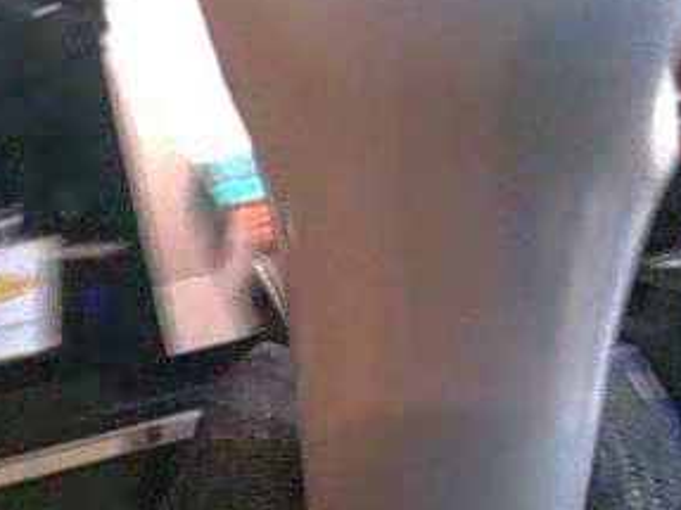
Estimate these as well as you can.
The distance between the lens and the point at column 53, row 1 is 0.746 meters.
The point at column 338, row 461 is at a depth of 0.062 meters.
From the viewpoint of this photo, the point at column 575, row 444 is 0.059 meters away.
